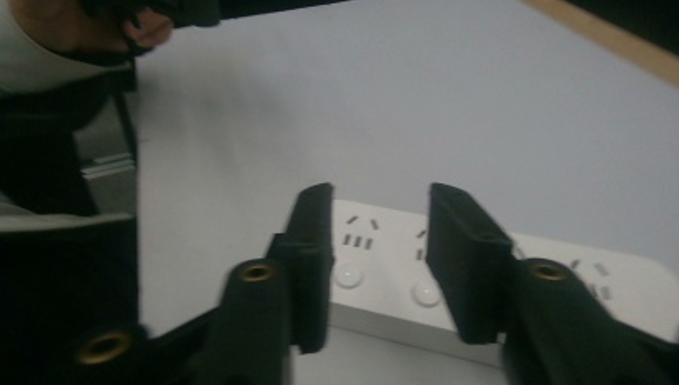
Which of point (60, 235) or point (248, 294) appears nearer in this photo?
point (248, 294)

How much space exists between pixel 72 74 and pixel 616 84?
518 millimetres

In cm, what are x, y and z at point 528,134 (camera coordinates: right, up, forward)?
(16.7, 5.1, 31.6)

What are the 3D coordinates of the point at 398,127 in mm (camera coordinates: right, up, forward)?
(53, 58, 324)

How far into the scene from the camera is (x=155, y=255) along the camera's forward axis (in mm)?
241

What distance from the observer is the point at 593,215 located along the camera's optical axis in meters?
0.257

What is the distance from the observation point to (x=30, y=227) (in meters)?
0.261

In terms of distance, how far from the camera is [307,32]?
44.9 cm

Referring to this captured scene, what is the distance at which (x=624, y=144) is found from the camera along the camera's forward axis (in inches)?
12.03

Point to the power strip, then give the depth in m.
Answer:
[365, 229], 0.215 m

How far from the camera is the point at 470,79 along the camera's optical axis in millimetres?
375

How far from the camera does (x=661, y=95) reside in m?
0.350

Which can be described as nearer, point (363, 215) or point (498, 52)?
point (363, 215)

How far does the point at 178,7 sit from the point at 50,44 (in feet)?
0.513

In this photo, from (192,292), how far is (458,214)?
19.5cm

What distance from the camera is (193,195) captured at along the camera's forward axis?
275 millimetres

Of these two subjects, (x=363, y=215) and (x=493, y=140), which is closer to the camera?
(x=363, y=215)

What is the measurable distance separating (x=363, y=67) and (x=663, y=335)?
12.90 inches
